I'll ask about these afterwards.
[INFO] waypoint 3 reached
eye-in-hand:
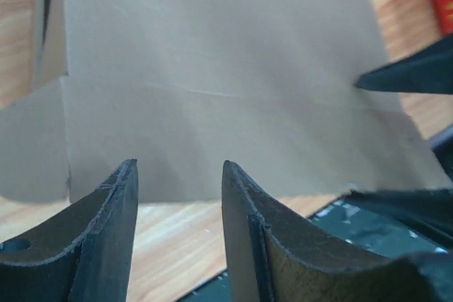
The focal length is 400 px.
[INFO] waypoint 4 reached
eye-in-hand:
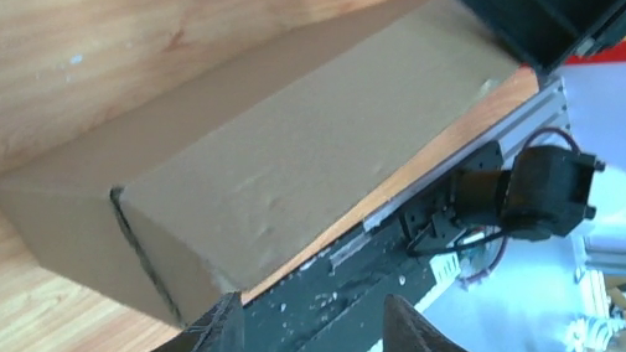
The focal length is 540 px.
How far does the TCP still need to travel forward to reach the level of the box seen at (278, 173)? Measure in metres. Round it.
It's 0.05m.
